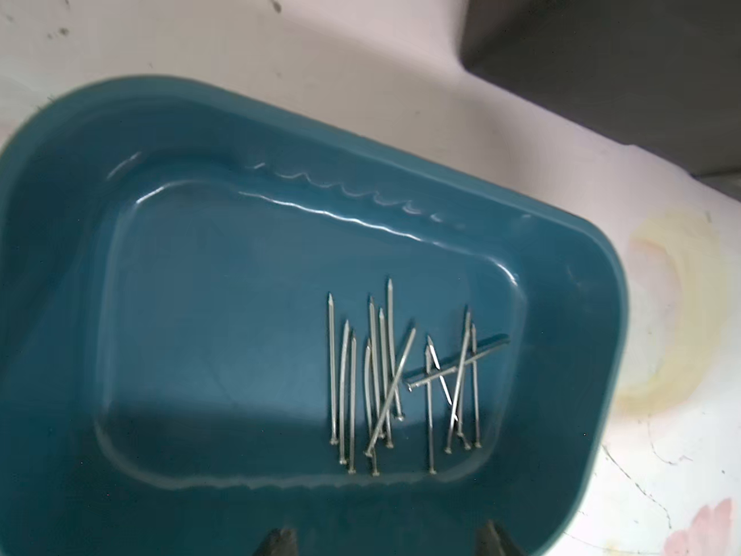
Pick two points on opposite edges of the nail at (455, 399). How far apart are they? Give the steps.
True size: about 8.3 cm
Endpoints: (447, 453), (469, 309)
Size in pixels = sqrt((469 - 447)^2 + (453 - 309)^2) = 146 px
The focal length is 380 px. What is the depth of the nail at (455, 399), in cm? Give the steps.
Depth = focal length * true size / size in pixels = 380 * 8.3 / 146 = 21.6 cm
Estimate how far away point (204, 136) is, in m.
0.126
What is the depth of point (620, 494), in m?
0.315
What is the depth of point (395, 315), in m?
0.208
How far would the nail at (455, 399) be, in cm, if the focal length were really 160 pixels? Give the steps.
Depth = focal length * true size / size in pixels = 160 * 8.3 / 146 = 9.1 cm
